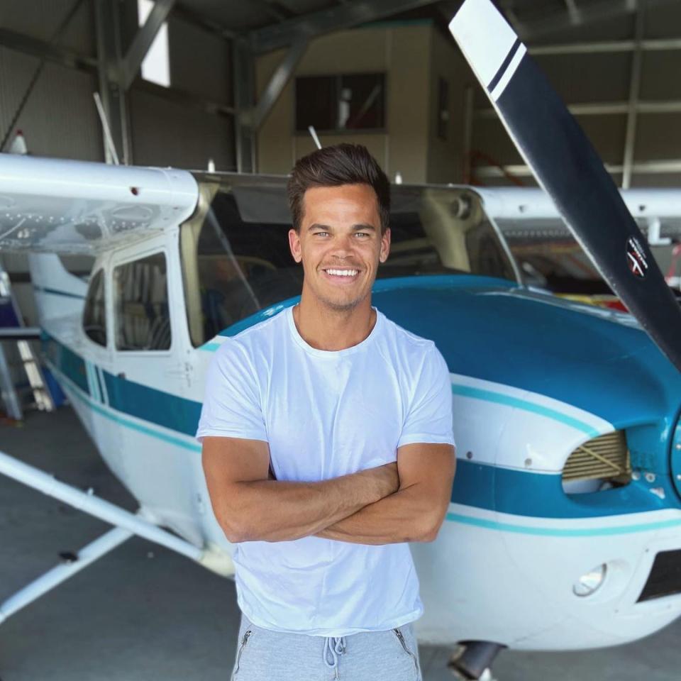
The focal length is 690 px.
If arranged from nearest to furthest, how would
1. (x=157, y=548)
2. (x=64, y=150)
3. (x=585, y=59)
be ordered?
(x=157, y=548)
(x=64, y=150)
(x=585, y=59)

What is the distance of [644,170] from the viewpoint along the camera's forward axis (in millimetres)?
16906

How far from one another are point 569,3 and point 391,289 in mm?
15302

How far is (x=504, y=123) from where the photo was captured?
1.44 m

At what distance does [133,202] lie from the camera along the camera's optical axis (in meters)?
2.42

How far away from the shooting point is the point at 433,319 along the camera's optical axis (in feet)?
6.86

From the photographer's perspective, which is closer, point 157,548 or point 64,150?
point 157,548

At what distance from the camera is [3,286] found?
27.8 feet

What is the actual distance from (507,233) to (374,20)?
1134 centimetres

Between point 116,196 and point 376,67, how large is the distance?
12880mm

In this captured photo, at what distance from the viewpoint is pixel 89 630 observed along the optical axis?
123 inches

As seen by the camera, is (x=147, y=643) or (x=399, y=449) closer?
(x=399, y=449)

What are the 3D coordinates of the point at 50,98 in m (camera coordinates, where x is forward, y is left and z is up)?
(9.63, 4.06, 3.38)

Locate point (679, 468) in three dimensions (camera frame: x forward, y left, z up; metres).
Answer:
(1.70, -0.84, -0.32)

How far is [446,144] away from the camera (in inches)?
613

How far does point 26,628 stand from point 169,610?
637mm

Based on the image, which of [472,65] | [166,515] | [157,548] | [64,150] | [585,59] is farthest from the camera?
[585,59]

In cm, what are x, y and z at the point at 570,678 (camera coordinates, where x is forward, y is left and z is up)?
(272, -91, -133)

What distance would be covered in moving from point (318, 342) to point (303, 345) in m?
0.03

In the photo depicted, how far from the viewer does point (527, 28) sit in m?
15.9

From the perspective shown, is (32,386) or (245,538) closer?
(245,538)

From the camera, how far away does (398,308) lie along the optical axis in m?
2.17

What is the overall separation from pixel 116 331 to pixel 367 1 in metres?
11.0
